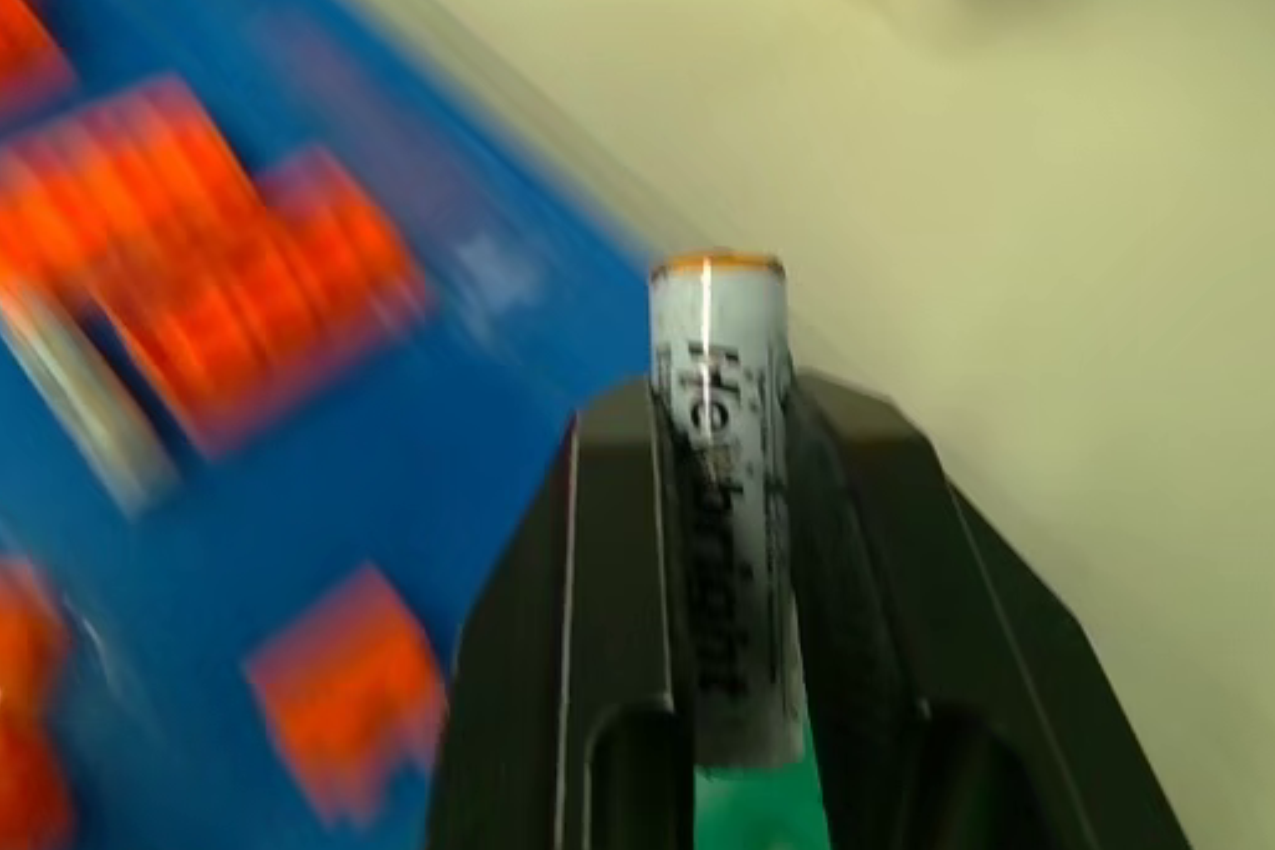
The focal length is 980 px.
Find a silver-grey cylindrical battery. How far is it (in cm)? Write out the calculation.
Location: (722, 503)
Edges: (716, 253), (737, 770)
Size in pixels = √((737 - 716)² + (770 - 253)²) = 517 px
Real size ≈ 4.6 cm
Depth = focal length × real size / size in pixels = 980 × 4.6 / 517 = 8.7 cm
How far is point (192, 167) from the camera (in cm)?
23.1
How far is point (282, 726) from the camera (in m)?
0.188
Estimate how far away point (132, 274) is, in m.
0.218
